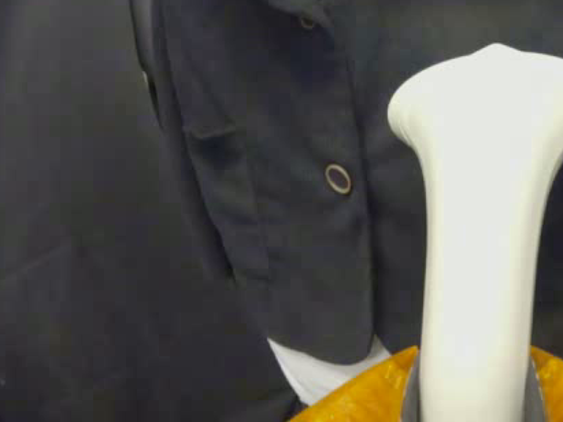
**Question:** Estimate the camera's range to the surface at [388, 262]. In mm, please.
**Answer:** 329

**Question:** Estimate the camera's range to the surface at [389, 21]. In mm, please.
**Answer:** 242

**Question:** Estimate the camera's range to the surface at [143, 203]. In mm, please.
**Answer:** 1049

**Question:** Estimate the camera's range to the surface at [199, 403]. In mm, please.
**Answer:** 1181

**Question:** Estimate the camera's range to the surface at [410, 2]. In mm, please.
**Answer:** 229

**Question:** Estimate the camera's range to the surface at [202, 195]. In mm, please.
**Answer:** 463

